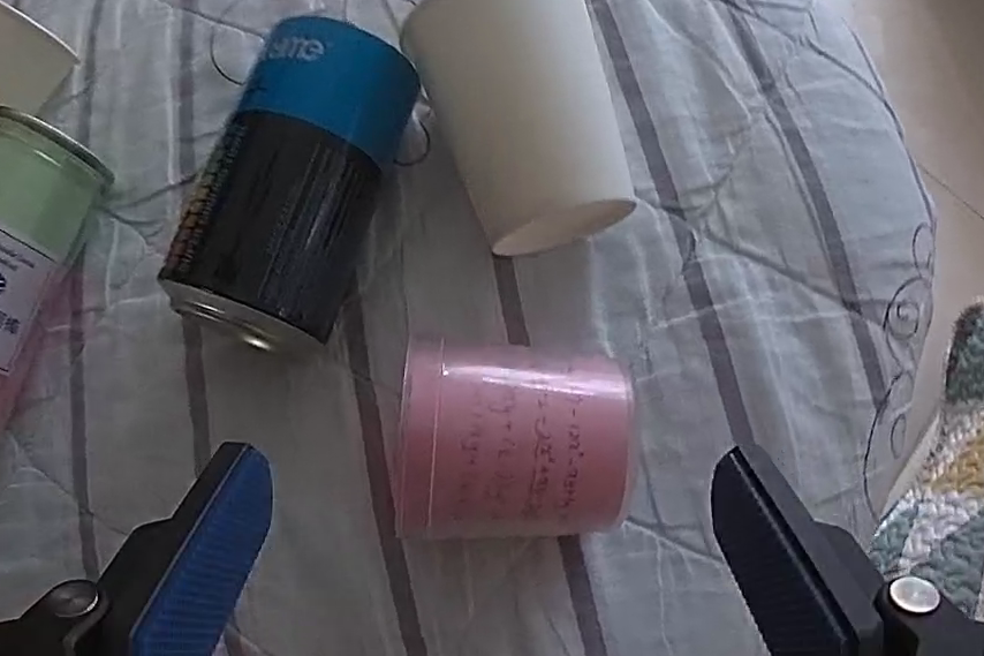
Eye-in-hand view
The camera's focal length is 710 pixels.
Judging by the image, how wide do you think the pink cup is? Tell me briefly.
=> The real width of the pink cup is roughly 6.5 cm.
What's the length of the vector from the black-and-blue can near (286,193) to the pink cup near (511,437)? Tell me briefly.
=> Going straight from the black-and-blue can near (286,193) to the pink cup near (511,437) covers 10.7 cm.
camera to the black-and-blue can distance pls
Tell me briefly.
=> The black-and-blue can has a depth from the camera of 22.6 cm.
